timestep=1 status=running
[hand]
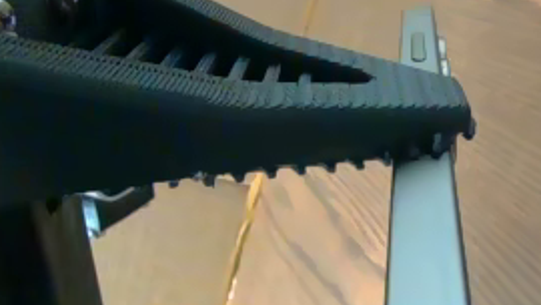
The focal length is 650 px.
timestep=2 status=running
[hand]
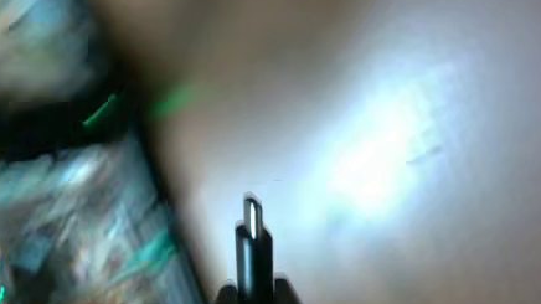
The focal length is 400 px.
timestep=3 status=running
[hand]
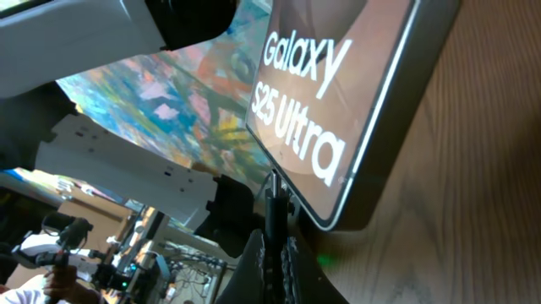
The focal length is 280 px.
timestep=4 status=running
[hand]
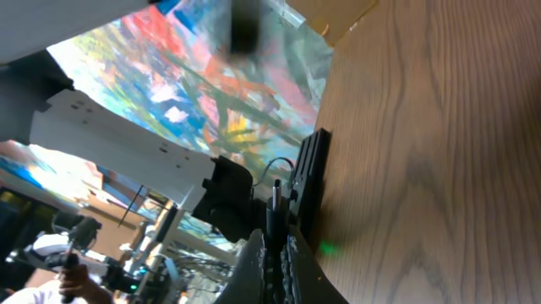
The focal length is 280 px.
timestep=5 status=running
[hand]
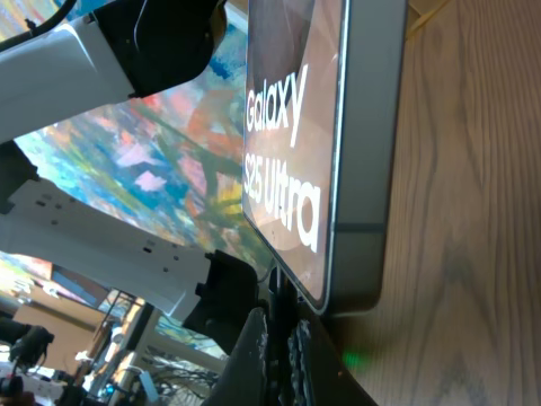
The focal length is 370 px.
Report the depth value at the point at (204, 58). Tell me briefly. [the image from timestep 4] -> Close to 0.974m.
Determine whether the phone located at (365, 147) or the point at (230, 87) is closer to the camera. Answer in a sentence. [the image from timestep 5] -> The closer one is the phone located at (365, 147).
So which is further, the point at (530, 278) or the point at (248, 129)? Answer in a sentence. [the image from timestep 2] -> The point at (248, 129) is further away.
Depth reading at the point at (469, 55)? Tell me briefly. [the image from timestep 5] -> Roughly 0.468m from the viewpoint.
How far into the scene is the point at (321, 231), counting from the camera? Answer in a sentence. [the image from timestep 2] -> It's 0.237m away.
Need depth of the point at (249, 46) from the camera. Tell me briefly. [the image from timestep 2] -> Looks like 0.242m.
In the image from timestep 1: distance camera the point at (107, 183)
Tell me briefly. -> Approximately 0.076m.
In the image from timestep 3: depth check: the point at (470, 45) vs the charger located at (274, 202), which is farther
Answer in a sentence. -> That would be the point at (470, 45).
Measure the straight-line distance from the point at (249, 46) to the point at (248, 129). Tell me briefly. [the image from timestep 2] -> 0.052m or so.
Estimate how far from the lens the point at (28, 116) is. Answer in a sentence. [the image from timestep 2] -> I'd estimate 0.322m.
